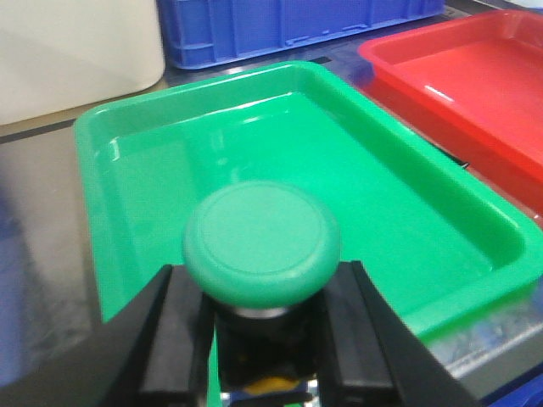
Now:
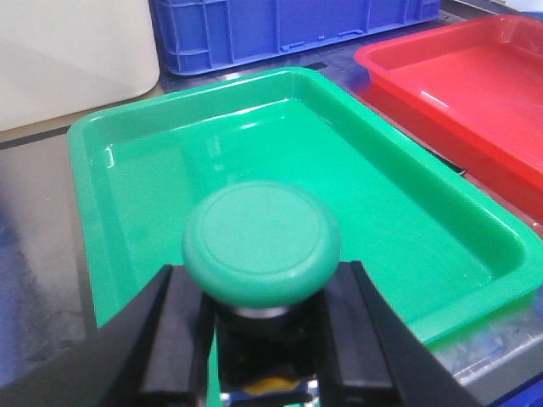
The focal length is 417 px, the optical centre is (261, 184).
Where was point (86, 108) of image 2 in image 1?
[91, 101]
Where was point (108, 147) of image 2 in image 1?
[113, 140]
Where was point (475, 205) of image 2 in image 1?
[477, 198]
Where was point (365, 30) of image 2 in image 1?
[369, 25]
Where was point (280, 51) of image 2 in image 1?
[284, 45]
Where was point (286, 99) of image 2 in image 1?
[290, 93]
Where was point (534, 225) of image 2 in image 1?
[535, 217]
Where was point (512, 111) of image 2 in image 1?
[515, 105]
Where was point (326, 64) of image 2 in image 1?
[330, 59]
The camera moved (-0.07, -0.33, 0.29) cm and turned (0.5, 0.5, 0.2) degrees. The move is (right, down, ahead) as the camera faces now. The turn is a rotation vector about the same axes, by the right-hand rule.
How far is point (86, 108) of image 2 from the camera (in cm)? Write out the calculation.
Same point in image 1: (91, 101)
Lens distortion: small
Corrected for the turn = (91, 101) rotated by (-0.5, -0.5, -0.2) degrees = (87, 105)
Shift in y = 105 - 108 = -3 px, too small to triangulate
Estimated depth ≈ 46.5 cm
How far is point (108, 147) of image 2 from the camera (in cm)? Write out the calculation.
Same point in image 1: (113, 140)
Lens distortion: small
Corrected for the turn = (113, 140) rotated by (-0.5, -0.5, -0.2) degrees = (109, 144)
Shift in y = 144 - 147 = -3 px, too small to triangulate
Estimated depth ≈ 40.7 cm
